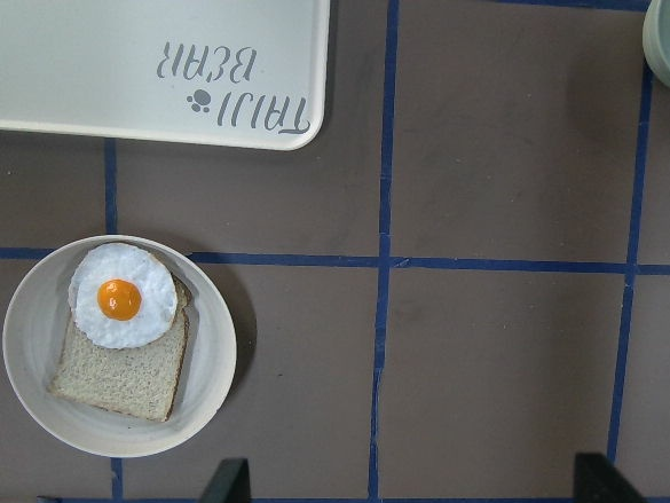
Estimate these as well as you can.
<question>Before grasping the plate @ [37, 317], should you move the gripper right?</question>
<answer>no</answer>
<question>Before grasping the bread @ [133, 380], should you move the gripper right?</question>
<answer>no</answer>
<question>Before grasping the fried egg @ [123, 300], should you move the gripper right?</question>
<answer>no</answer>
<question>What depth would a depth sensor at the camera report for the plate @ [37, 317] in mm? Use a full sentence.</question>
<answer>The plate @ [37, 317] lies at roughly 467mm from the camera.</answer>
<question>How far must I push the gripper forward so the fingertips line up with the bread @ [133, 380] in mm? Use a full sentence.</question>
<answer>For the fingertips to be even with the bread @ [133, 380], the arm must advance 307mm.</answer>
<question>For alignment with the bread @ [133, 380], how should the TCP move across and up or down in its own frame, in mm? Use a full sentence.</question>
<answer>The alignment correction needed for the bread @ [133, 380] in the gripper's own frame is 223mm left and 71mm down.</answer>
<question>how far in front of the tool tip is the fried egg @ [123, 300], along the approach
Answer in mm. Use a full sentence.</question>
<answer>The forward distance from the fingertips along the approach axis to the fried egg @ [123, 300] is 291mm.</answer>
